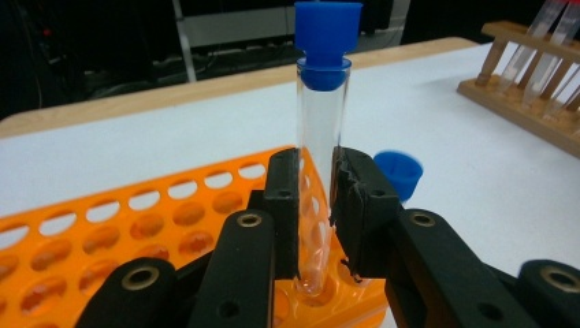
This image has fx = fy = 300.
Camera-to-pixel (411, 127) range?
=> Relative to the camera, pixel (411, 127) sits at a depth of 12.8 inches.
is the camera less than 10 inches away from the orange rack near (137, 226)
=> yes
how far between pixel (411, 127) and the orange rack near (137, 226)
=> Pixel (411, 127) and the orange rack near (137, 226) are 11.1 inches apart.
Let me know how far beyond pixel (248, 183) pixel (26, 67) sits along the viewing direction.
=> Along the viewing axis, pixel (26, 67) lies beyond pixel (248, 183) by 34.4 inches.
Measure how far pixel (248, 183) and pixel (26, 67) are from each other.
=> Pixel (248, 183) and pixel (26, 67) are 52.0 inches apart.
